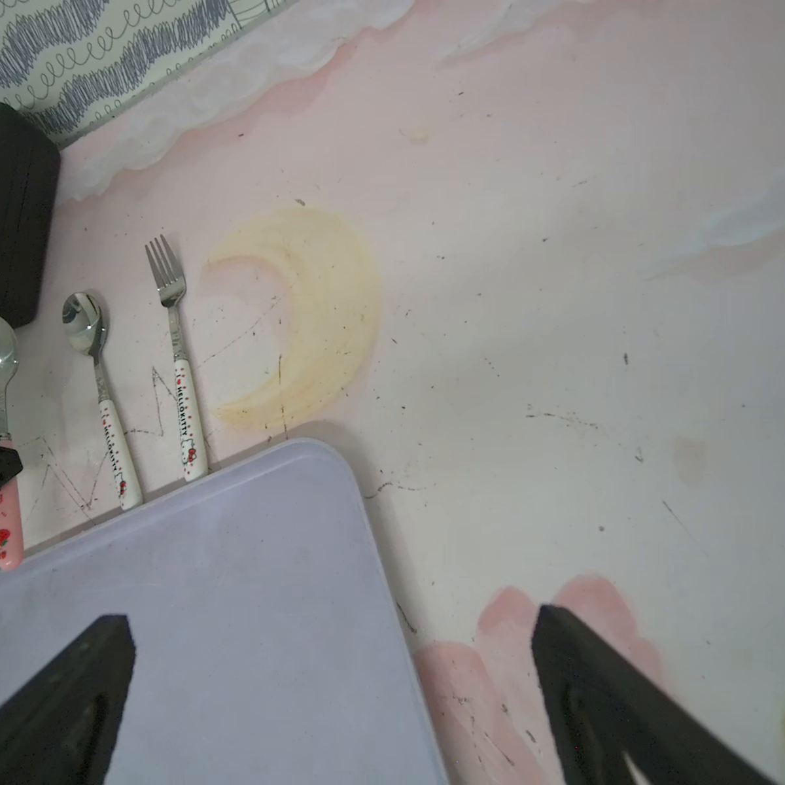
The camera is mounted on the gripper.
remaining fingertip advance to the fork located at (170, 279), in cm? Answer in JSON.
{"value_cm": 27.7}
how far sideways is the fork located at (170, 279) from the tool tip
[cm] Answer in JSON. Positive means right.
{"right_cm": -12.5}
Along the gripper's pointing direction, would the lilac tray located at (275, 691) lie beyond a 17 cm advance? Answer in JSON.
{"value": false}
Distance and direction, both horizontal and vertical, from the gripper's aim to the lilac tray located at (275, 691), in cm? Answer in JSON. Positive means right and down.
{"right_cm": -2.9, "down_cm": 14.8}
